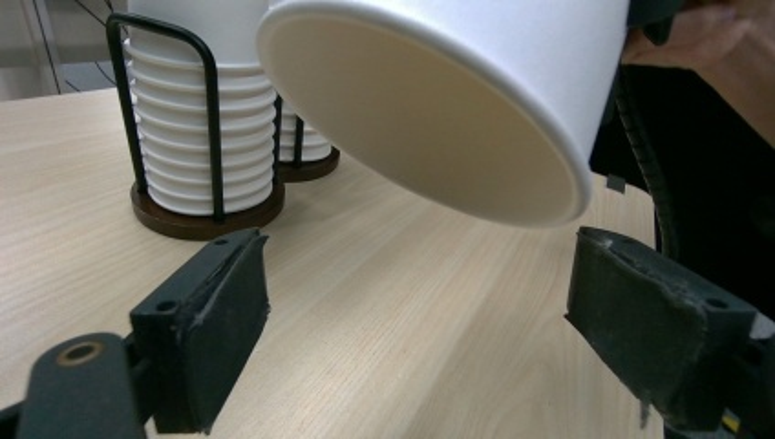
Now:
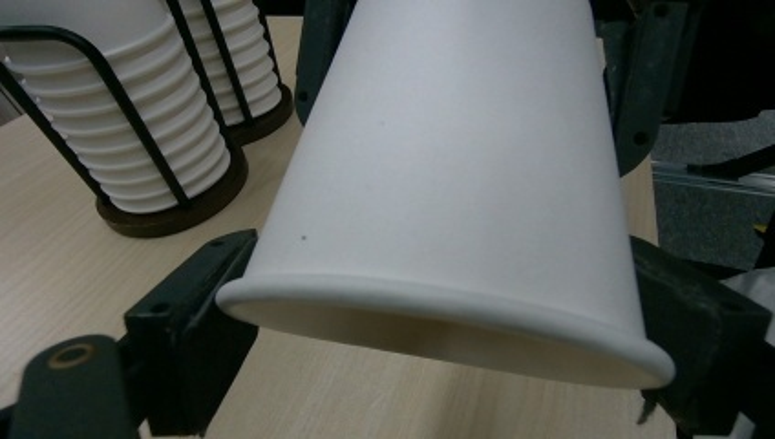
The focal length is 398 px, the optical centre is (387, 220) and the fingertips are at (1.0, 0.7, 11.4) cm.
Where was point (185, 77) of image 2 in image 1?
[266, 107]
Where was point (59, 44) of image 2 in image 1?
[184, 45]
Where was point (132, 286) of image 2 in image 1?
[139, 279]
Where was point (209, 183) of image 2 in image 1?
[247, 205]
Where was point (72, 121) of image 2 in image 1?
[154, 109]
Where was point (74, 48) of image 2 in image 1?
[195, 52]
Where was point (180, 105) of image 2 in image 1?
[251, 128]
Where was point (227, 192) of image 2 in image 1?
[259, 219]
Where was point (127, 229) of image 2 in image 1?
[153, 222]
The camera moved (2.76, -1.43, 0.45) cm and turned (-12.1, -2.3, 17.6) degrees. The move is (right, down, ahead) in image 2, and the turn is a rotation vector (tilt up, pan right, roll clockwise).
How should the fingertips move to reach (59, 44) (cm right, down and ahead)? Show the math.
Match in image 1: (184, 45)
Lens distortion: small
Corrected for the turn = (184, 45) rotated by (12.1, 2.3, -17.6) degrees = (124, 17)
Shift in x = 124 - 59 = 65 px
Pixels from centre = 124 - 387 = -263 px
Depth = (focal length * move right - pixels from centre * move ahead) / shift = (398 * 2.76 - (-263) * 0.45) / 65 = (1098.48 - (-118.35)) / 65 = 1216.83 / 65 = 18.7 cm
Right of the camera: about -15.6 cm
Down from the camera: about -8.4 cm
Offset = (right, down, depth) - fingertips = (-15.6, -8.4, 18.7) - (1.0, 0.7, 11.4) = (-16.6, -9.1, 7.3) cm
Between the fingers? no
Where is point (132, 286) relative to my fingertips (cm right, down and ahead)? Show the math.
Match in image 1: (139, 279)
Lens distortion: small
Corrected for the turn = (139, 279) rotated by (12.1, 2.3, -17.6) degrees = (182, 262)
Shift in x = 182 - 132 = 50 px
Pixels from centre = 182 - 387 = -205 px
Depth = (focal length * move right - pixels from centre * move ahead) / shift = (398 * 2.76 - (-205) * 0.45) / 50 = (1098.48 - (-92.25)) / 50 = 1190.73 / 50 = 23.8 cm
Right of the camera: about -15.4 cm
Down from the camera: about 4.0 cm
Offset = (right, down, depth) - fingertips = (-15.4, 4.0, 23.8) - (1.0, 0.7, 11.4) = (-16.4, 3.3, 12.4) cm
Between the fingers? no
